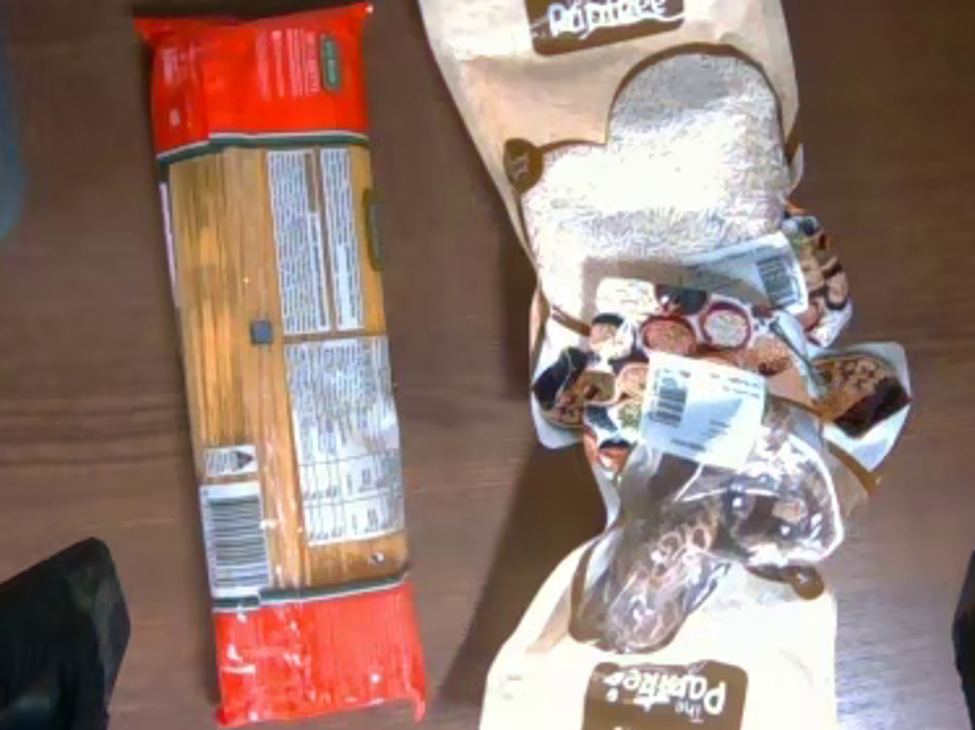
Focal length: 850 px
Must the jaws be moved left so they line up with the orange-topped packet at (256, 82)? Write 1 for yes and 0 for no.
1
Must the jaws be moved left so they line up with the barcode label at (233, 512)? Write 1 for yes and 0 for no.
1
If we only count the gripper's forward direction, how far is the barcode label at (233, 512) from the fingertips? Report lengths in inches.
7
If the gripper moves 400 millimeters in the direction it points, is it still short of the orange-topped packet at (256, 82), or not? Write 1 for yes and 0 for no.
0
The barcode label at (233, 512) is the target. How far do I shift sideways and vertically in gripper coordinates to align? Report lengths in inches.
5 to the left, then 6 down
